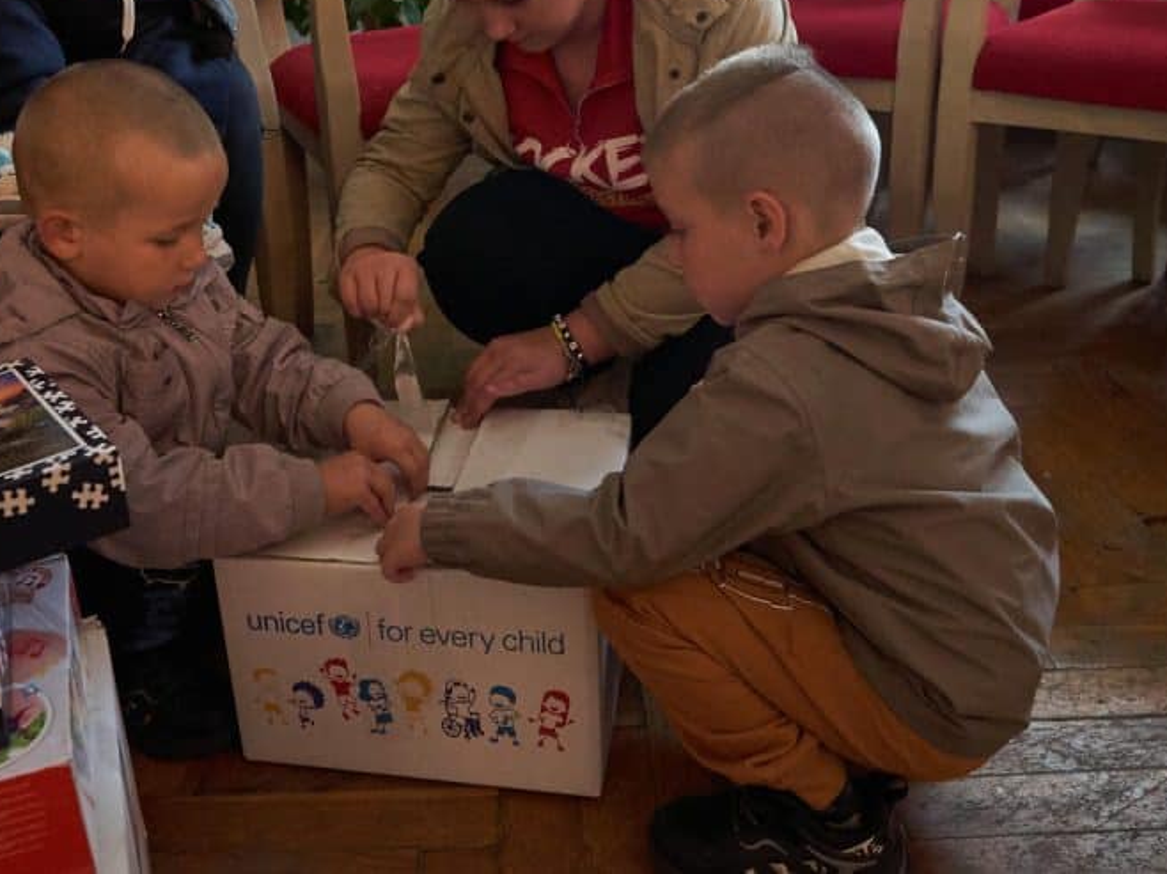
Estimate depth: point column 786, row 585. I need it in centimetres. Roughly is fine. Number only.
144
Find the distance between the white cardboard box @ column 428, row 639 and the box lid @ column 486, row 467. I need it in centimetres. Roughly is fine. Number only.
17
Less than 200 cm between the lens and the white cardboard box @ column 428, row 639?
yes
